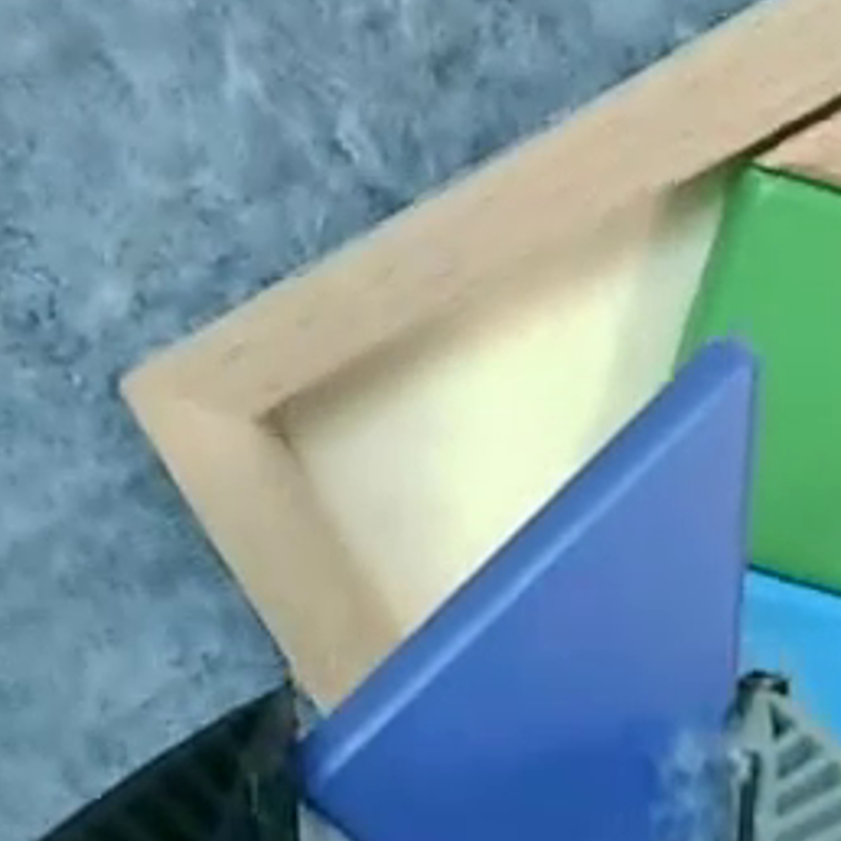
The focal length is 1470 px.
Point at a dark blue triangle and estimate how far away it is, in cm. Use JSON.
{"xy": [568, 796], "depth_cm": 12.4}
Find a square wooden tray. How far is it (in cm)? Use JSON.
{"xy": [676, 141], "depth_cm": 13.1}
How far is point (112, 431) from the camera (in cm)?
15.2
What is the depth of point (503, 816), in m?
0.12
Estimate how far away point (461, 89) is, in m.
0.14
